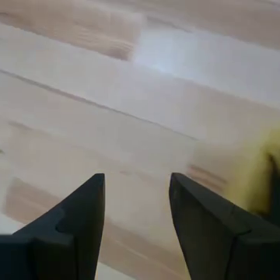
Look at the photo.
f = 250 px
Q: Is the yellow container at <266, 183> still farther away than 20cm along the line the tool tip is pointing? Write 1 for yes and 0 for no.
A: 0
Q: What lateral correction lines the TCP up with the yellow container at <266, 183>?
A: Best guess: 11.5cm right.
